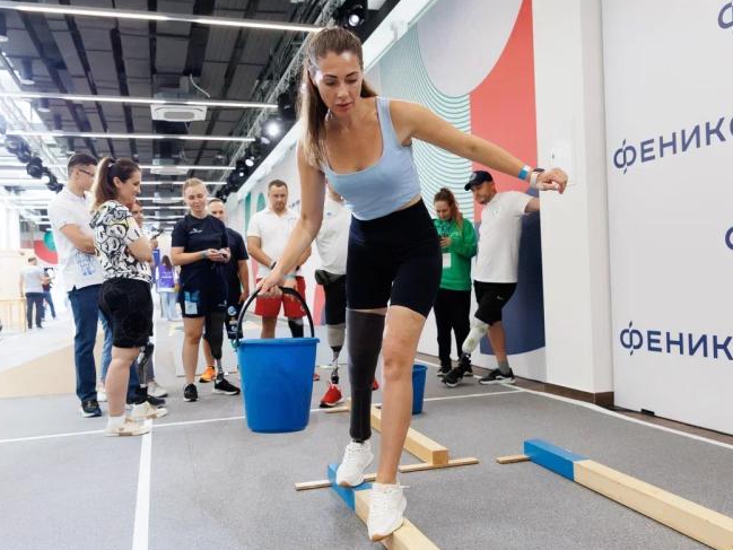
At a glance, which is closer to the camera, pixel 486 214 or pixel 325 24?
pixel 486 214

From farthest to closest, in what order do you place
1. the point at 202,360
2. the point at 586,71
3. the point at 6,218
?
the point at 6,218, the point at 202,360, the point at 586,71

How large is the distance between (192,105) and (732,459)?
879cm

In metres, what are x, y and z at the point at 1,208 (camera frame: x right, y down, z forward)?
(-12.01, -2.19, 21.39)

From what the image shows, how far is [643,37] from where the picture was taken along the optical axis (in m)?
3.20

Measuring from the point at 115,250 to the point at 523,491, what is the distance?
2.15 m

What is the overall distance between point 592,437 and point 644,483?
88 cm

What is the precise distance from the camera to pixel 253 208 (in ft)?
53.1

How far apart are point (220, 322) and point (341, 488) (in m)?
2.37

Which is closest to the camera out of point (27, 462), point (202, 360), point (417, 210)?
point (417, 210)

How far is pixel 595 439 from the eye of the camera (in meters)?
2.77

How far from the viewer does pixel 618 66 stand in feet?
11.1

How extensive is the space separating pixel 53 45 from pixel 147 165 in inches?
328

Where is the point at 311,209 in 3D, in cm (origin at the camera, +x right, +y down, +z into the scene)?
(-17, -20, 196)

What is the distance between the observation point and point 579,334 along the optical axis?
3569mm

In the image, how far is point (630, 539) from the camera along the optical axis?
172 cm

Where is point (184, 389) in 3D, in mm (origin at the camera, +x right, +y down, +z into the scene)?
(-1194, 751, 4217)

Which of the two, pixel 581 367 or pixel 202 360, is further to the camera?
pixel 202 360

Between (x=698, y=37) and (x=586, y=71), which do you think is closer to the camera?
(x=698, y=37)

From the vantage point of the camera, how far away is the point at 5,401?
4433mm

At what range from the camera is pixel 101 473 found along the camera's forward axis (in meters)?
2.57

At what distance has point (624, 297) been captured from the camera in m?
3.35

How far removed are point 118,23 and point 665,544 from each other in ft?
27.3
